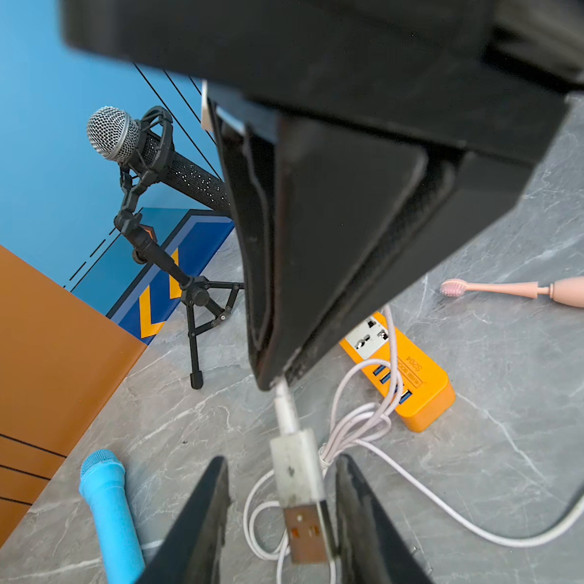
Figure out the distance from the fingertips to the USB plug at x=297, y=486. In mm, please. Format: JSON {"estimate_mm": 8}
